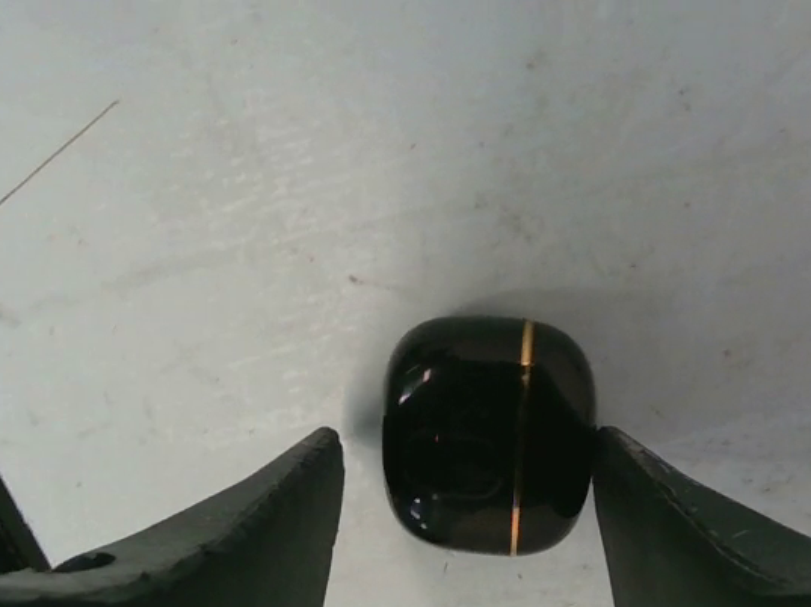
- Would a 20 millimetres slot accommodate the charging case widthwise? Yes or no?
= No.
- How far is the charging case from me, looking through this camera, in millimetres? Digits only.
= 130
